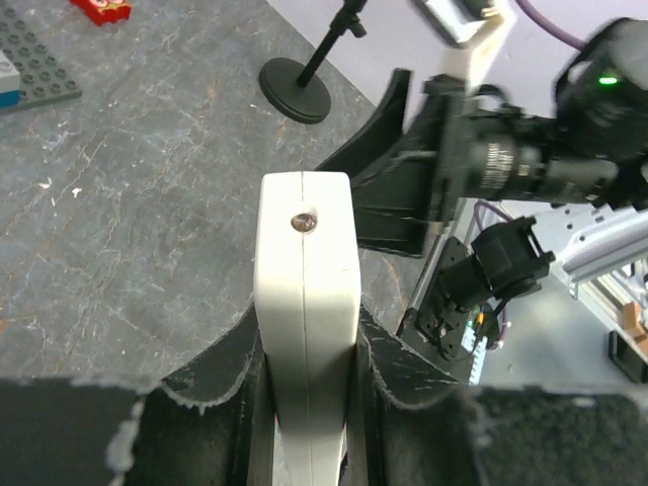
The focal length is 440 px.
Of the point at (529, 234) and the point at (79, 279), the one farther from the camera is the point at (529, 234).
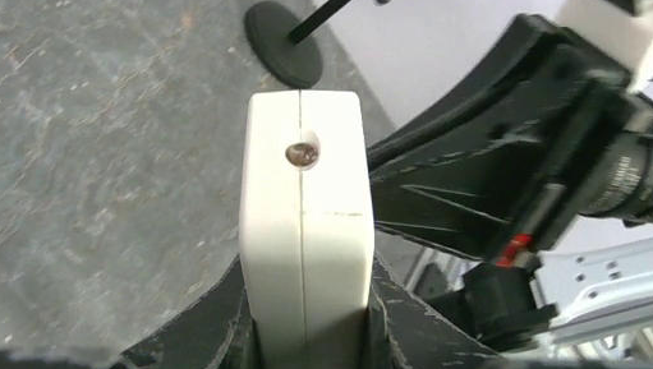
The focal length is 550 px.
Of the point at (437, 263) and the point at (72, 207), the one farther from the camera is the point at (437, 263).
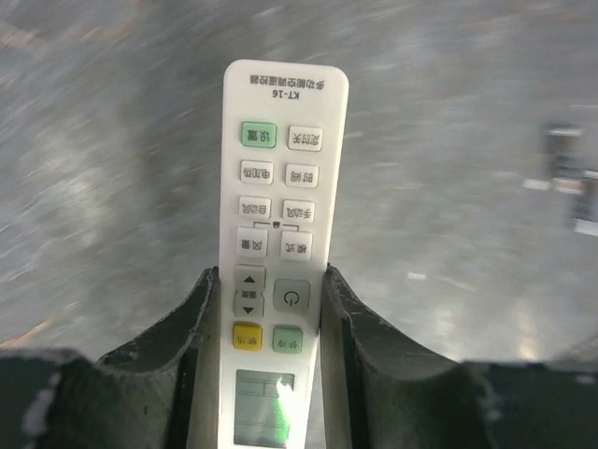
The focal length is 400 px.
Of the point at (171, 250) and the point at (53, 78), the one farther from the camera is the point at (171, 250).
